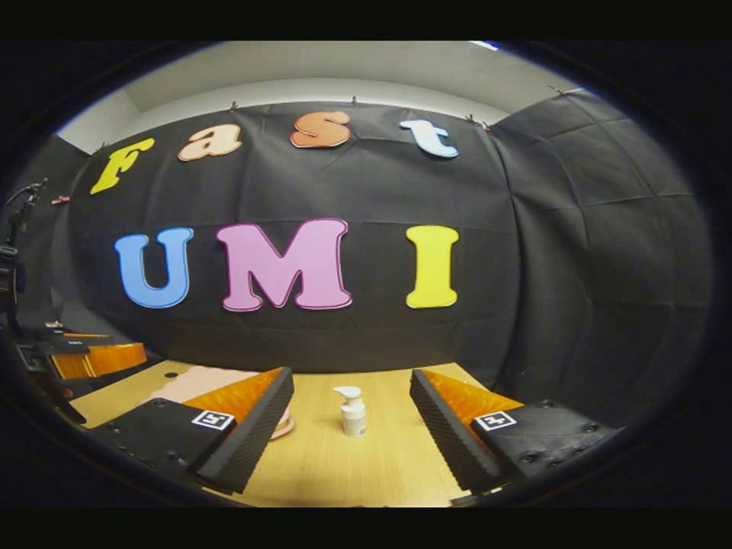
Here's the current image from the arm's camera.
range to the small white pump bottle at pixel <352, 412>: 0.376 m
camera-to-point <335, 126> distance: 0.699 m
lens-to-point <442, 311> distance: 0.721 m
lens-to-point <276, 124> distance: 0.667 m
